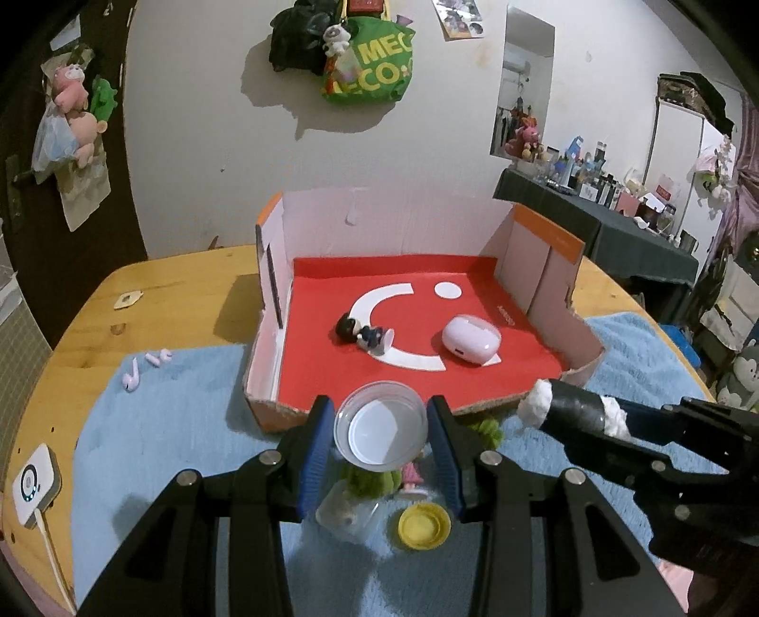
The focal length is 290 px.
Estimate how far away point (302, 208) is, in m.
0.28
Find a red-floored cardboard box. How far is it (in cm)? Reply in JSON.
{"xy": [475, 285], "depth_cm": 34.7}
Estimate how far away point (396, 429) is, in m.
0.12
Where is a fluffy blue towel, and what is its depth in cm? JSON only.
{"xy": [190, 427], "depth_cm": 18.2}
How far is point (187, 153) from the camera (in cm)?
90.9
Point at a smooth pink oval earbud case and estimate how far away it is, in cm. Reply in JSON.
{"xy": [471, 340], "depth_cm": 23.9}
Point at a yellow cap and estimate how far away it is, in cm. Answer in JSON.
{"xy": [422, 525], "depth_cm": 14.3}
